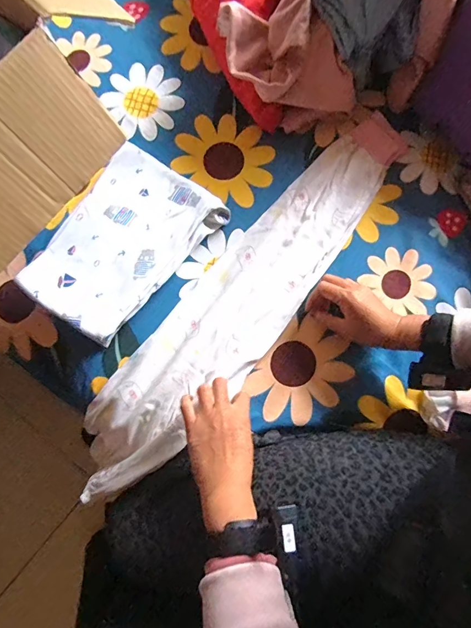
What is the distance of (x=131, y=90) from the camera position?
0.628 m

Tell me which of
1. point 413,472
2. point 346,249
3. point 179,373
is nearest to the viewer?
point 413,472

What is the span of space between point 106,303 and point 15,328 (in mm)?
152

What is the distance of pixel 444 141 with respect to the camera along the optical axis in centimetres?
59.1

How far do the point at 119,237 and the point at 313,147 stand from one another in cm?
33.3

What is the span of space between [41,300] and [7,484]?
97.7cm

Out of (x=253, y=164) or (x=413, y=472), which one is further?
(x=253, y=164)

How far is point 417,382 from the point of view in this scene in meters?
0.472

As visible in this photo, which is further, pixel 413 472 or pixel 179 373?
pixel 179 373

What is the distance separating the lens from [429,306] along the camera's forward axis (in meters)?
0.555

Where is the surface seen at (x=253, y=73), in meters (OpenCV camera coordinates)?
(0.025, -0.339, 0.565)

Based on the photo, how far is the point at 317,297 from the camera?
52.9cm

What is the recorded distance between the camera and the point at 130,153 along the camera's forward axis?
588 mm

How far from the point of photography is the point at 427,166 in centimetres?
59.9

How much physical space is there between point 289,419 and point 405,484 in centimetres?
16.5

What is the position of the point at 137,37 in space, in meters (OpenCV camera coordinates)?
(-0.160, -0.452, 0.661)

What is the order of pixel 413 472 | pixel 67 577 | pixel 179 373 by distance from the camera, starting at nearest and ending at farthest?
pixel 413 472 → pixel 179 373 → pixel 67 577

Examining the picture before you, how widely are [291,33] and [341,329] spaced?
38.6 cm

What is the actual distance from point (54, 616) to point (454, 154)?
1.577 metres

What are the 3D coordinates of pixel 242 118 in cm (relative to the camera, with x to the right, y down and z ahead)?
(1.0, -30.3, 62.2)

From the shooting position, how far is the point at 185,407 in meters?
0.466

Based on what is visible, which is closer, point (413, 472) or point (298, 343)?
point (413, 472)

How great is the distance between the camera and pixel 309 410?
53.5 centimetres
